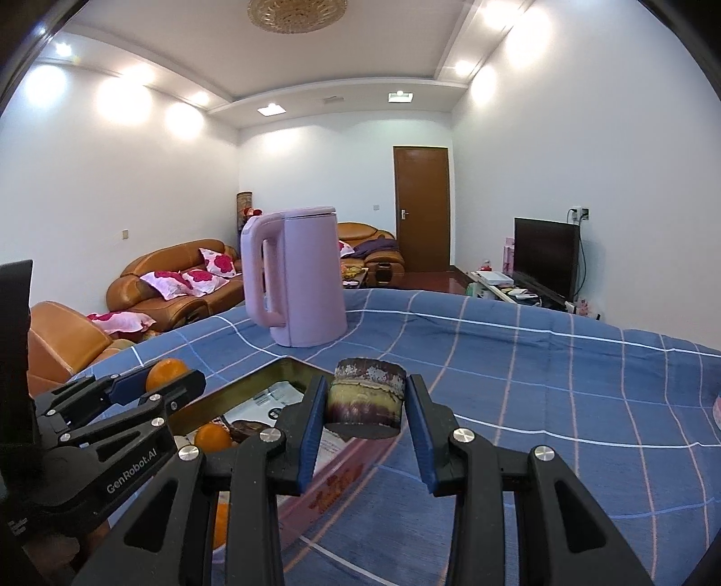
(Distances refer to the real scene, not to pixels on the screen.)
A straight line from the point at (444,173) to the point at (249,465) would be 463 cm long.
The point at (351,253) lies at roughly 347 cm from the camera.
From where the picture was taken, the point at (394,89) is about 288 cm away.
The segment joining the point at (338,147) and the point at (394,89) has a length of 133 cm.
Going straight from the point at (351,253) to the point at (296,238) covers 315 cm.
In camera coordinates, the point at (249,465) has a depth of 6 cm.
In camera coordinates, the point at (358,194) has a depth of 405 cm.
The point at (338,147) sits 383 cm from the camera.
